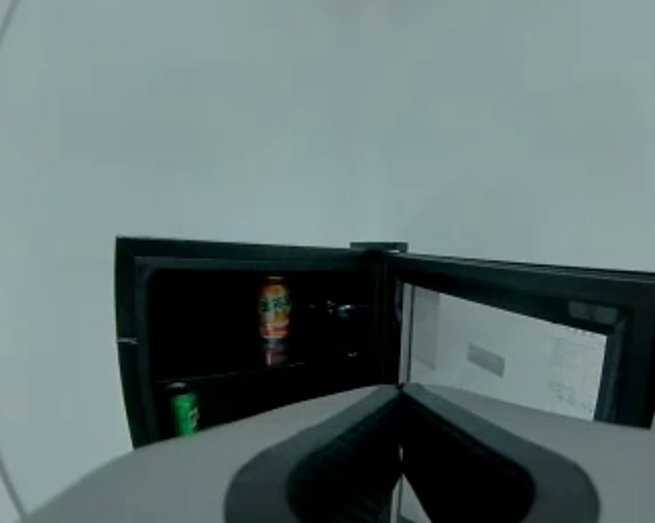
Prompt: Next, the distance between the spot at (625, 106) and the spot at (263, 342). In inches, please. Digits only.
Response: 36.4

Prompt: What's the range from the camera to the spot at (279, 9)? In inches, please. Digits only.
Response: 29.4

Prompt: What's the length of the vector from the spot at (263, 304) to the spot at (279, 9)? In inches, please. Digits only.
Response: 33.1

